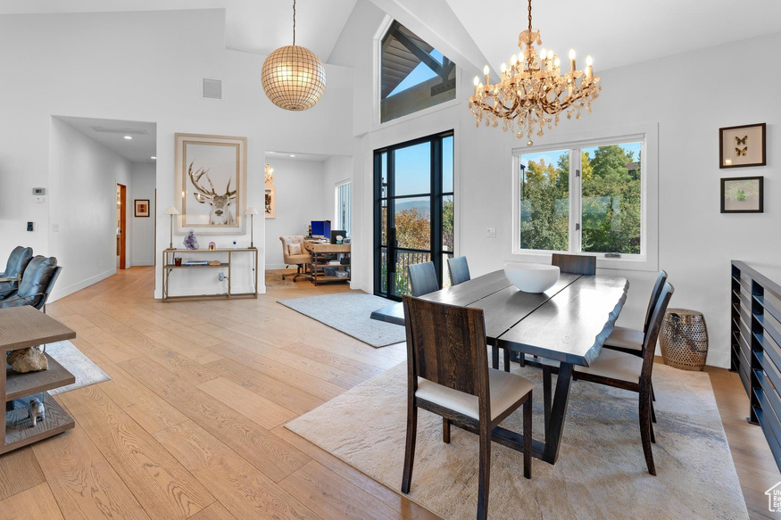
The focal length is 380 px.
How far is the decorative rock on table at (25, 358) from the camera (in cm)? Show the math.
Opposite edges: (7, 363), (46, 357)
Real size: about 22.7 cm
Size in pixels = sqrt((46 - 7)^2 + (363 - 357)^2) = 39 px
Distance from the camera = focal length * real size / size in pixels = 380 * 22.7 / 39 = 221.2 cm
